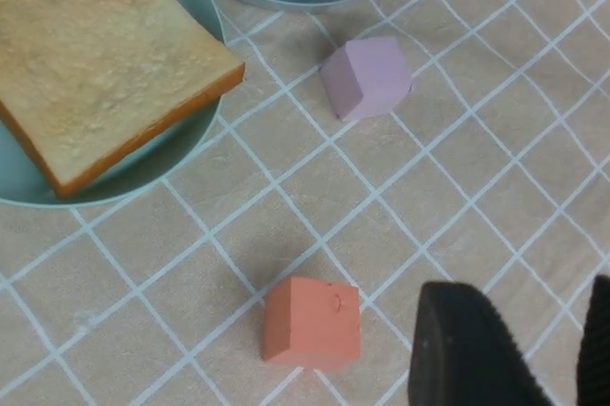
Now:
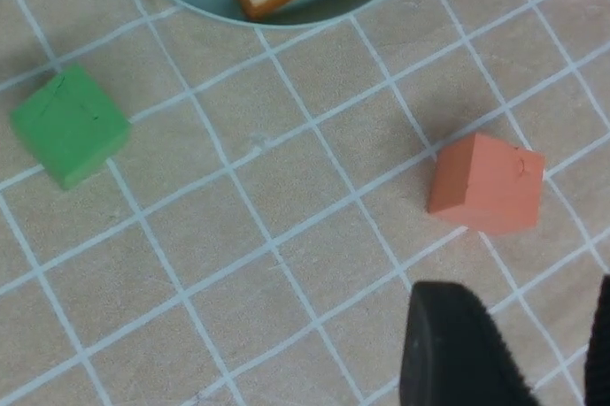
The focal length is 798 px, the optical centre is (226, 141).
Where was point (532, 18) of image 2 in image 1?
[332, 154]
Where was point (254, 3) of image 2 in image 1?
[62, 182]
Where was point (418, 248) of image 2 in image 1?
[258, 399]
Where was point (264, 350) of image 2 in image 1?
out of view
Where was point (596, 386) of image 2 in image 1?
on the gripper
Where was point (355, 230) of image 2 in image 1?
[193, 393]
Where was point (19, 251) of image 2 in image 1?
out of view
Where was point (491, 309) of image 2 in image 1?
out of view
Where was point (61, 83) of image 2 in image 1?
out of view
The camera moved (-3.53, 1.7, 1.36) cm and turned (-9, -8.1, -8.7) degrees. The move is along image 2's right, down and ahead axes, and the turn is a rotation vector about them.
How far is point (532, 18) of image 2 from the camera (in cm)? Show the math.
Same point in image 1: (332, 154)
Lens distortion: small
Corrected for the turn = (332, 154) rotated by (9, 8.1, 8.7) degrees = (457, 52)
Parallax in x = 457 − 532 = -75 px
Pixels from centre = 457 − 226 = 231 px
Depth = (focal length × move right − pixels from centre × move ahead) ÷ parallax = (798 × (-3.53) − 231 × 1.36) ÷ (-75) = (-2816.94 − 314.16) ÷ (-75) = -3131.1 ÷ (-75) = 41.7 cm
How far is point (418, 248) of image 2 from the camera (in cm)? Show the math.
Same point in image 1: (258, 399)
Lens distortion: small
Corrected for the turn = (258, 399) rotated by (9, 8.1, 8.7) degrees = (339, 279)
Parallax in x = 339 − 418 = -79 px
Pixels from centre = 339 − 226 = 113 px
Depth = (focal length × move right − pixels from centre × move ahead) ÷ parallax = (798 × (-3.53) − 113 × 1.36) ÷ (-79) = (-2816.94 − 153.68) ÷ (-79) = -2970.62 ÷ (-79) = 37.6 cm
